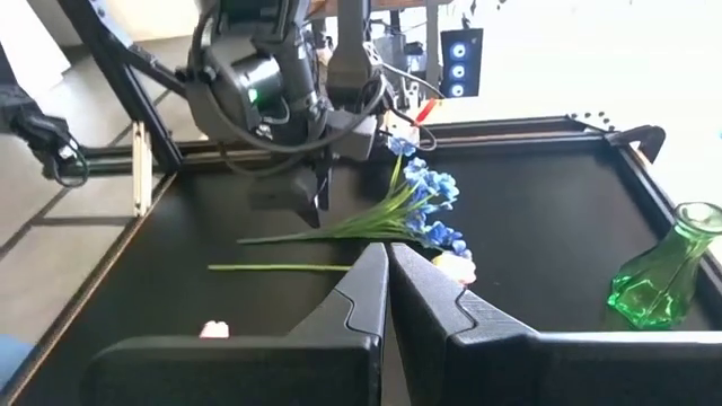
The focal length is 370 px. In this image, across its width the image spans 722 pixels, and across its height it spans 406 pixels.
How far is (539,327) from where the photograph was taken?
1.194ft

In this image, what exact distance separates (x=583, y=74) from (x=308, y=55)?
2508mm

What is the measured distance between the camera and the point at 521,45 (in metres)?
2.720

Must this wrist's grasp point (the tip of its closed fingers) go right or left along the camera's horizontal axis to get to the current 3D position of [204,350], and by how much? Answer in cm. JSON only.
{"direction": "left", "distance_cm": 2.5}

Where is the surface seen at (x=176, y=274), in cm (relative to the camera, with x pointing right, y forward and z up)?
(-24.2, 48.5, -10.0)

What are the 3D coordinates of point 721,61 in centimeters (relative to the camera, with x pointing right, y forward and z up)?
(214.7, 215.6, 81.5)

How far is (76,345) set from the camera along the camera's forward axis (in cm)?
42.4

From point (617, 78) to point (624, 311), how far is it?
7.882ft

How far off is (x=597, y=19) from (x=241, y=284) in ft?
11.563

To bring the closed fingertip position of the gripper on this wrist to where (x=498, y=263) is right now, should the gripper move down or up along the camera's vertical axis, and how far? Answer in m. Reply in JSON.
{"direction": "down", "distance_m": 0.056}

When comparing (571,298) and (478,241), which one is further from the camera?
(478,241)

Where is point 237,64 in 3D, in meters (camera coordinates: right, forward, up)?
(-0.095, 0.288, 0.106)

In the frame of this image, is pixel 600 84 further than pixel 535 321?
Yes

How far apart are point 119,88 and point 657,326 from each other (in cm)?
73.7

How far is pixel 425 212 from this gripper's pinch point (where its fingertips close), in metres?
0.358

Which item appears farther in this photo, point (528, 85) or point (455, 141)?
point (528, 85)

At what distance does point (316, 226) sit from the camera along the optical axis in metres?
0.442

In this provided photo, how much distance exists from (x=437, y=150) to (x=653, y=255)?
0.323 meters

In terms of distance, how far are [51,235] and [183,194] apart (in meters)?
0.215

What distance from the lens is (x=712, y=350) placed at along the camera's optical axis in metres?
0.035

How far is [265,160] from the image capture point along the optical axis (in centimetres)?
63.0

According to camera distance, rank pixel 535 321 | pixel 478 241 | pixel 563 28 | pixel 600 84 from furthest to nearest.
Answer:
pixel 563 28
pixel 600 84
pixel 478 241
pixel 535 321

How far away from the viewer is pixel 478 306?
0.068 m

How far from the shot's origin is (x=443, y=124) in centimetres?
62.1

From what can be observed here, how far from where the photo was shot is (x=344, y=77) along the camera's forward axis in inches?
20.01

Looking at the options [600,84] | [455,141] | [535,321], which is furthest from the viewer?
[600,84]

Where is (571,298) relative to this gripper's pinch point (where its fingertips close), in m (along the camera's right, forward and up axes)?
(0.212, 0.272, -0.085)
